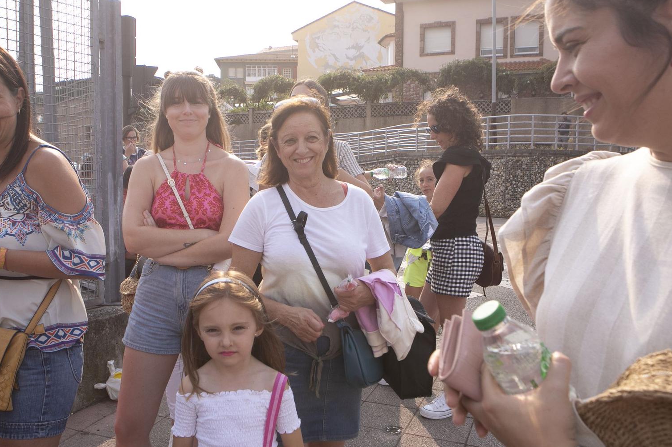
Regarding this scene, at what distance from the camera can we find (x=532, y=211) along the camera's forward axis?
1374 millimetres

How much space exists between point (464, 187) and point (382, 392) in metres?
1.76

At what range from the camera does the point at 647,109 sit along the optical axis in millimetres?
1076

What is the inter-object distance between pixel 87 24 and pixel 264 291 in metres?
2.85

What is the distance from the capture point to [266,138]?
315cm

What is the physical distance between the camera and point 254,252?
262cm

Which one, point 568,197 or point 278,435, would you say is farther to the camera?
point 278,435

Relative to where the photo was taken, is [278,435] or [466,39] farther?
[466,39]

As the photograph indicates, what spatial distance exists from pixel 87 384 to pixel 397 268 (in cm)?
248

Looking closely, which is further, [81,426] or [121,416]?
[81,426]

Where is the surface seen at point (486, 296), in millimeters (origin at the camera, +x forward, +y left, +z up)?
(7630, -1954, -961)

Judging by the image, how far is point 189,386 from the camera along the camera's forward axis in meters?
2.22

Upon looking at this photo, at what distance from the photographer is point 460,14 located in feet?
114

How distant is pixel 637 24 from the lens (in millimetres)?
1041

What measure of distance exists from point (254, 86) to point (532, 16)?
36.2 m

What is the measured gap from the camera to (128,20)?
5.59 m

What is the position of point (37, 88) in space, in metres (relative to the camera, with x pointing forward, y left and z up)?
(3.88, 2.06, 0.93)

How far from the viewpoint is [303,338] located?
8.08ft

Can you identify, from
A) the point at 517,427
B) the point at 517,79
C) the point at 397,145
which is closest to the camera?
the point at 517,427

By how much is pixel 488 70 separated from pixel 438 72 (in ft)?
12.7

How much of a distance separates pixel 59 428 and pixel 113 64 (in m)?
3.14

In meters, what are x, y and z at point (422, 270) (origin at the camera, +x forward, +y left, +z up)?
(5.07, -0.75, -0.41)

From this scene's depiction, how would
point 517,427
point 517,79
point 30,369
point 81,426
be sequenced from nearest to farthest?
point 517,427, point 30,369, point 81,426, point 517,79
